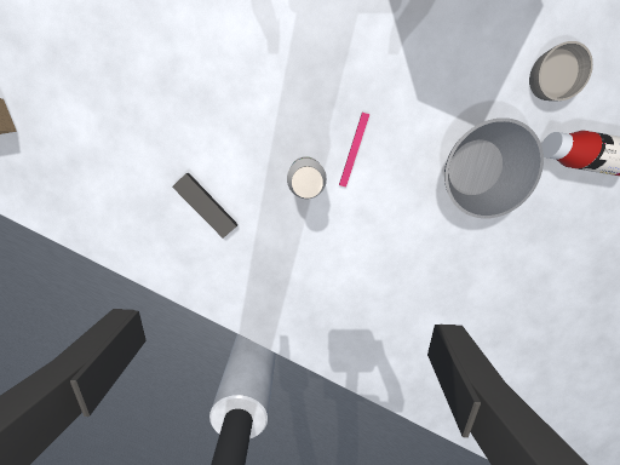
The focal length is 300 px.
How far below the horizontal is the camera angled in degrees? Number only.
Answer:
74
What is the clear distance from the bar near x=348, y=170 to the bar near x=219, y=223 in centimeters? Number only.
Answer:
14.2
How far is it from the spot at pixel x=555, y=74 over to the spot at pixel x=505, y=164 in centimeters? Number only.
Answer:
11.0
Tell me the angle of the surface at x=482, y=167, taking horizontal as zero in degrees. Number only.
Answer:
0
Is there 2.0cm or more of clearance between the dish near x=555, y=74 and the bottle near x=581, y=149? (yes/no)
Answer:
Yes.
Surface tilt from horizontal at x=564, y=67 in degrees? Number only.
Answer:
0
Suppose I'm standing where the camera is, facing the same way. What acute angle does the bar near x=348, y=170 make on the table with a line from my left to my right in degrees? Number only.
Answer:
74
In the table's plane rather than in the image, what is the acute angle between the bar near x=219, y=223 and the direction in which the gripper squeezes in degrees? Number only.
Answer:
48
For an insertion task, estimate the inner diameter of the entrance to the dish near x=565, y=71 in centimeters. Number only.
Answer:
5.6
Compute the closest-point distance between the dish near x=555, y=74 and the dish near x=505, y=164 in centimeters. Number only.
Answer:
4.9
